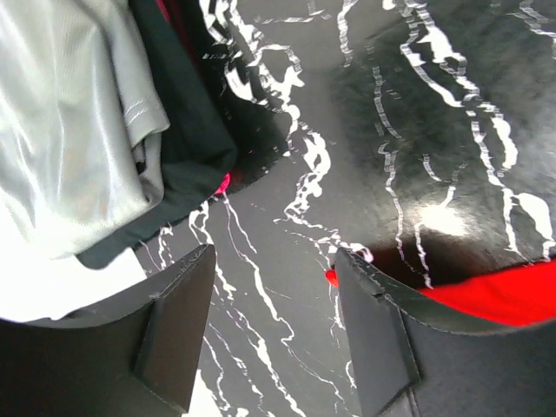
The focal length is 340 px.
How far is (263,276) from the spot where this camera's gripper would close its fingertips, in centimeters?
13.8

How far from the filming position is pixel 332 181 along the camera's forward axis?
0.737 feet

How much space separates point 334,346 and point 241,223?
0.123 m

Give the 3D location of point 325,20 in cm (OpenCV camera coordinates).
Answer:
(2.7, -11.1, 19.5)

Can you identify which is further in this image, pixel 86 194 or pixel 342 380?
pixel 342 380

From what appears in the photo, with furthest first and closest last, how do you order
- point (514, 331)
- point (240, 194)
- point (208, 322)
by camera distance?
point (208, 322), point (240, 194), point (514, 331)

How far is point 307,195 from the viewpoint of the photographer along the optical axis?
9.34 inches

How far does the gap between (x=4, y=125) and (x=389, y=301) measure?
33.1 centimetres

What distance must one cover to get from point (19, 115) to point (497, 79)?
0.319 meters

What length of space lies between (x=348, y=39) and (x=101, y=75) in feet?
0.479

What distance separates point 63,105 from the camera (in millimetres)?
219

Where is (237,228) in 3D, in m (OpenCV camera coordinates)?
(-0.034, 0.014, 0.280)

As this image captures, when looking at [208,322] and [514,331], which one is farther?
[208,322]

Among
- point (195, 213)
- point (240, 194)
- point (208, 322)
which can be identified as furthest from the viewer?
point (208, 322)

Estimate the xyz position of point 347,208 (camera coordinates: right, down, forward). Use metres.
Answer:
(0.045, -0.002, 0.226)

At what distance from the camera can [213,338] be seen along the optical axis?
34.4 centimetres

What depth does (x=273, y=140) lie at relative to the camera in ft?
0.778

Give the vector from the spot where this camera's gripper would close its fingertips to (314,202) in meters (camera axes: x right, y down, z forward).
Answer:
(0.026, -0.025, 0.088)

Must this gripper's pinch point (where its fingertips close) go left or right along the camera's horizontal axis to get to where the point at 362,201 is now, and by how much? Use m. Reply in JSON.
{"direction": "right", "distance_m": 0.056}

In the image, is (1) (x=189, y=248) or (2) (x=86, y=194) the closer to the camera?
(2) (x=86, y=194)

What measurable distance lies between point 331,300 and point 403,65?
16.6 centimetres

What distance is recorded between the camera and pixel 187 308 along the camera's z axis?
104mm

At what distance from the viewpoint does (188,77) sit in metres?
0.228

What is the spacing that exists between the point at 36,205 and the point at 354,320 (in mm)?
266

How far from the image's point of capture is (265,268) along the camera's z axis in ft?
0.914

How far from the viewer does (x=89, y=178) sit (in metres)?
0.216

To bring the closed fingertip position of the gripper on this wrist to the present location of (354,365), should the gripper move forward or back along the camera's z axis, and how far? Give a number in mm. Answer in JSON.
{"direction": "back", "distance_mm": 34}
